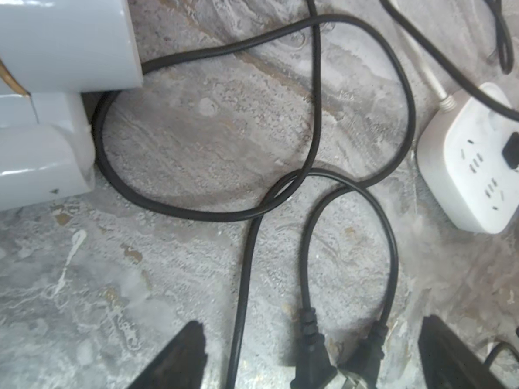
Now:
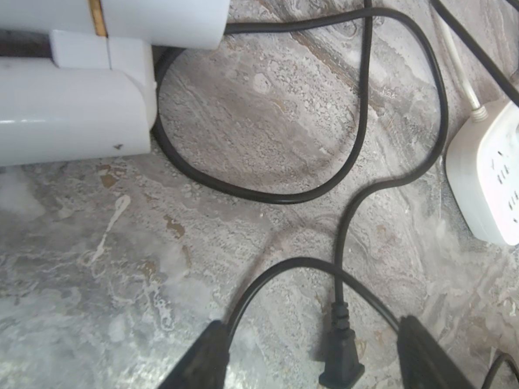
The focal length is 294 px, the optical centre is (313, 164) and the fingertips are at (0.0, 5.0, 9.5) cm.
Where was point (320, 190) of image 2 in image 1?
[276, 202]
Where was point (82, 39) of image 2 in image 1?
[6, 101]
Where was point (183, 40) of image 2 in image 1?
[103, 85]
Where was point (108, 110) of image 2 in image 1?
[37, 161]
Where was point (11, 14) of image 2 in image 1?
out of view
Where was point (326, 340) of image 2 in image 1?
[296, 346]
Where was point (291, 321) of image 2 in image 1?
[260, 330]
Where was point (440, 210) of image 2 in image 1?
[416, 205]
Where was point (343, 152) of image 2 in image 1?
[301, 161]
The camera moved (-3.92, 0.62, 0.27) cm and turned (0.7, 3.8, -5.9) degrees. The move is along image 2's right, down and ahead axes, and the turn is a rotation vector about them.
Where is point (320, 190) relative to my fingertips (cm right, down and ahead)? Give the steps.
In image 1: (276, 202)
Lens distortion: small
Corrected for the turn = (276, 202) rotated by (-0.7, -3.8, 5.9) degrees = (252, 201)
Disparity in x = 252 - 320 = -68 px
Pixels from centre = 252 - 313 = -61 px
Depth = (focal length · move right - pixels from centre · move ahead) / disparity = (294 · (-3.92) - (-61) · 0.27) / (-68) = (-1152.48 - (-16.47)) / (-68) = -1136.01 / (-68) = 16.7 cm
Right of the camera = (x - centre x) · depth / focal length = (320 - 313) · 16.7 / 294 = 0.4 cm
Down from the camera = (y - centre y) · depth / focal length = (190 - 164) · 16.7 / 294 = 1.5 cm
From the fingertips = (right, down, depth) - fingertips = (0.4, 1.5, 16.7) - (0.0, 5.0, 9.5) = (0.4, -3.5, 7.2) cm
Between the fingers? no
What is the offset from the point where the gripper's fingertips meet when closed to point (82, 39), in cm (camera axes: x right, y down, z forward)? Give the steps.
In image 1: (6, 101)
Lens distortion: small
Corrected for the turn = (6, 101) rotated by (-0.7, -3.8, 5.9) degrees = (-28, 66)
Disparity in x = -28 - 82 = -110 px
Pixels from centre = -28 - 313 = -341 px
Depth = (focal length · move right - pixels from centre · move ahead) / disparity = (294 · (-3.92) - (-341) · 0.27) / (-110) = (-1152.48 - (-92.07)) / (-110) = -1060.41 / (-110) = 9.6 cm
Right of the camera ≈ -7.6 cm
Down from the camera ≈ -3.9 cm
From the fingertips = (right, down, depth) - fingertips = (-7.6, -3.9, 9.6) - (0.0, 5.0, 9.5) = (-7.6, -8.9, 0.1) cm
Between the fingers? no
